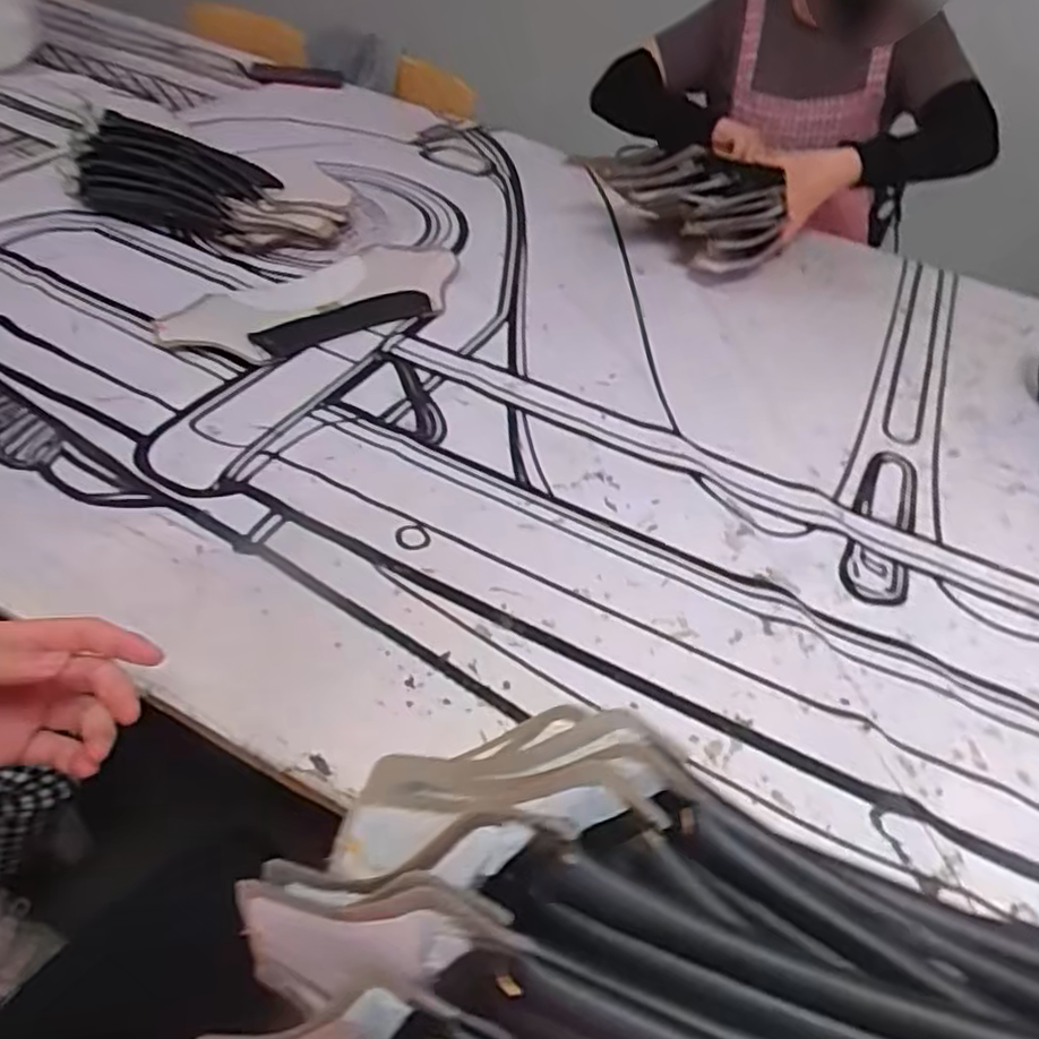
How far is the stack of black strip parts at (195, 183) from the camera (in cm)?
103.7
